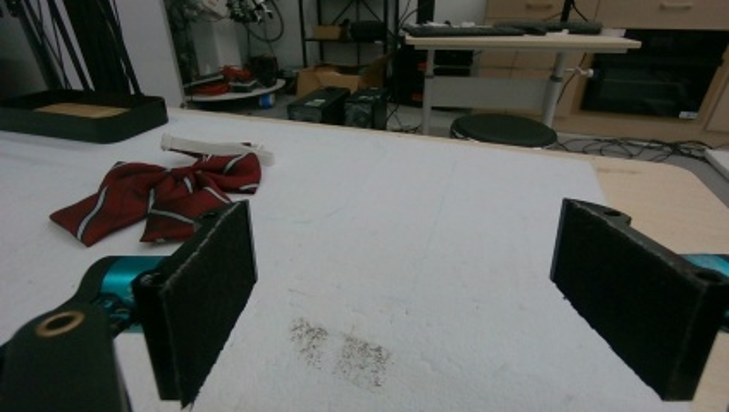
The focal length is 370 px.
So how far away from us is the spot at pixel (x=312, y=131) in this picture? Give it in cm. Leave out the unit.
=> 44.5
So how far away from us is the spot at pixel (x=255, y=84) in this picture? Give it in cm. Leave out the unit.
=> 286.4
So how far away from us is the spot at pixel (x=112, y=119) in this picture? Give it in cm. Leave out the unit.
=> 40.3
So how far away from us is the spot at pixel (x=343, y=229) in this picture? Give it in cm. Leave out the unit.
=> 26.4
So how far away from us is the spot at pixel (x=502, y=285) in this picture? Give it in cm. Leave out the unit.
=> 21.4
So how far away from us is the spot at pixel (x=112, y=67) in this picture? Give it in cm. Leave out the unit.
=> 118.2
